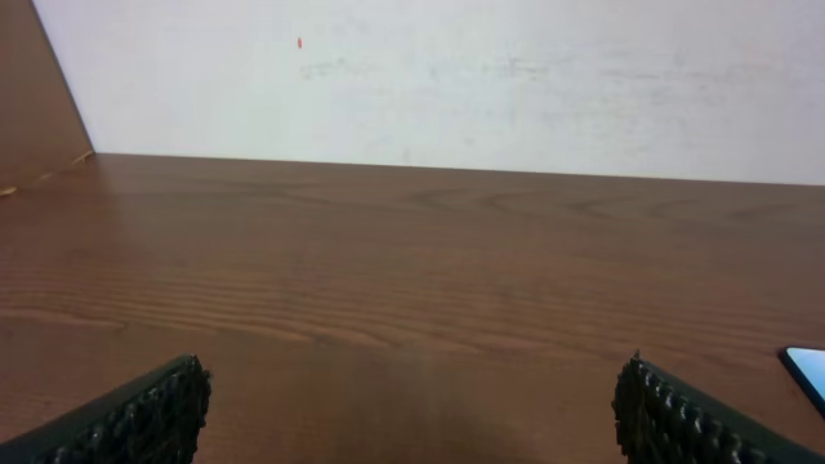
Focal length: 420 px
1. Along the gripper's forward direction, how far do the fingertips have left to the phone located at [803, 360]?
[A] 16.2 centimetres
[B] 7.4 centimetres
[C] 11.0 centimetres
A
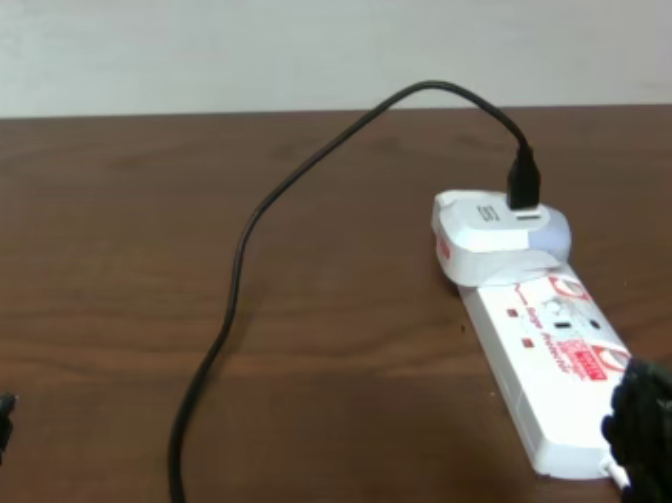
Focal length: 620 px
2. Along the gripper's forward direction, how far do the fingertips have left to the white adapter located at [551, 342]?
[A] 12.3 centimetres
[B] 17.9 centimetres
B
